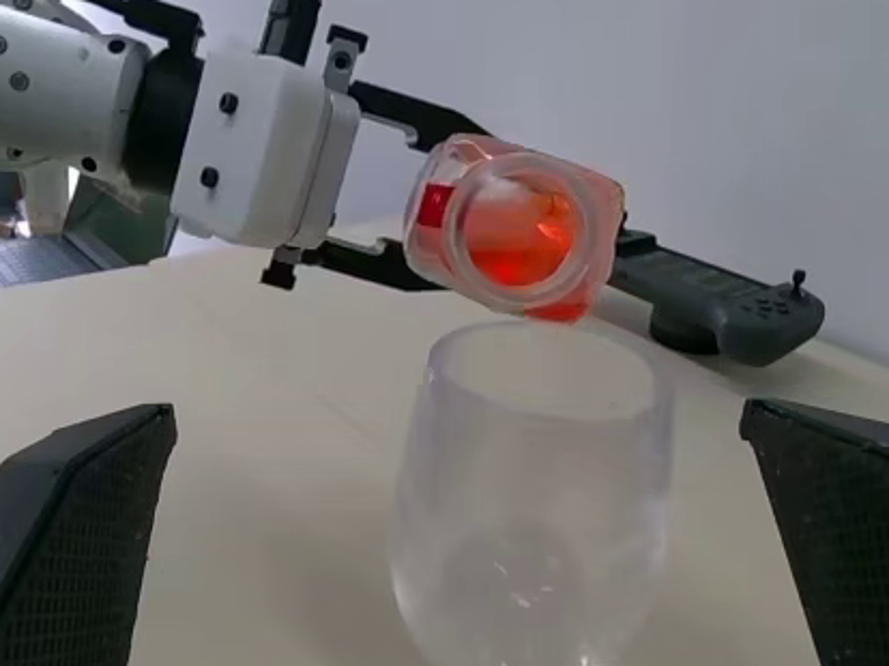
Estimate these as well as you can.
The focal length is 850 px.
Query: For a person standing opposite the camera and facing it, which side of the bottle at 512,226 is the black handheld controller on from their point of view, left or right?
(1) left (2) right
Result: 1
Query: If the left half of the photo were blacked out, could you still see the black handheld controller?
(1) no (2) yes
Result: 2
Query: Would a student be correct in claiming the camera is closer to the bottle at 512,226 than to the black handheld controller?
(1) no (2) yes
Result: 2
